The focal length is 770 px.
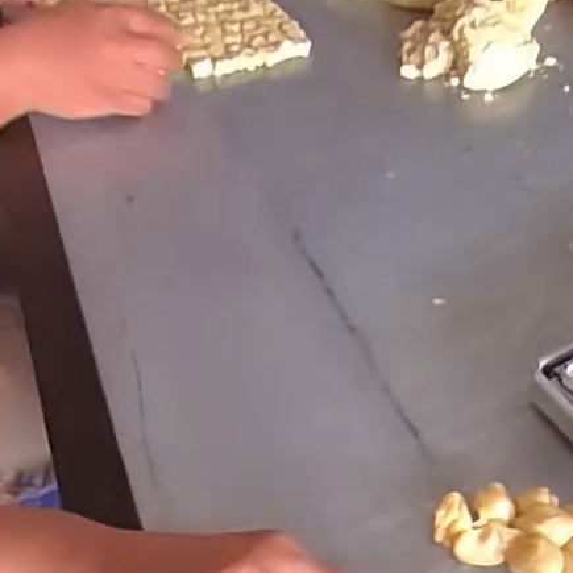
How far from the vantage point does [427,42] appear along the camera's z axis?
0.721 metres

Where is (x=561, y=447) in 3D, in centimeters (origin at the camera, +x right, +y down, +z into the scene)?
(15.4, 8.9, 41.2)

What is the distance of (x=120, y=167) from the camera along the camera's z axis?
648 mm

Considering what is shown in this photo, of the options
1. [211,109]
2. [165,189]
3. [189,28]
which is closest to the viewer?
[165,189]

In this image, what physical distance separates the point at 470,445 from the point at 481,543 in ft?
0.232

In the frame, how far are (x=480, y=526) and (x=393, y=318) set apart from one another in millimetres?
169

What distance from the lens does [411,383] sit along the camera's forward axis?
45.0cm

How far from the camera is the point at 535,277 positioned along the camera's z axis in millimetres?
508

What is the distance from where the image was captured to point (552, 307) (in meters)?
0.500

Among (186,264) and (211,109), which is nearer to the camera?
(186,264)

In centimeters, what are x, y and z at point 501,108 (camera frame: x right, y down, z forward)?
(18.8, -15.4, 67.8)

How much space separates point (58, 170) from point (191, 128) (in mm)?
122

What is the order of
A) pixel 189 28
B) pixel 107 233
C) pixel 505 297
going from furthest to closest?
pixel 189 28 > pixel 107 233 > pixel 505 297

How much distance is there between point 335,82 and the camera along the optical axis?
72.6 cm

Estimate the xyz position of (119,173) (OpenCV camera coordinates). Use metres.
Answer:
(-0.131, -0.088, 0.639)

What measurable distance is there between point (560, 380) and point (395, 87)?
0.396 m

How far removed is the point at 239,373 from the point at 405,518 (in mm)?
140

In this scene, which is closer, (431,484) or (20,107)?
(431,484)

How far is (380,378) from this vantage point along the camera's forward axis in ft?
1.515

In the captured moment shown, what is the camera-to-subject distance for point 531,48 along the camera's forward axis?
0.693 m

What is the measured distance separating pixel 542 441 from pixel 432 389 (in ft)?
0.228

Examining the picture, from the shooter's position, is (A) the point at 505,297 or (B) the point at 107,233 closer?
(A) the point at 505,297

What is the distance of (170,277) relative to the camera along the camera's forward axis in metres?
0.523
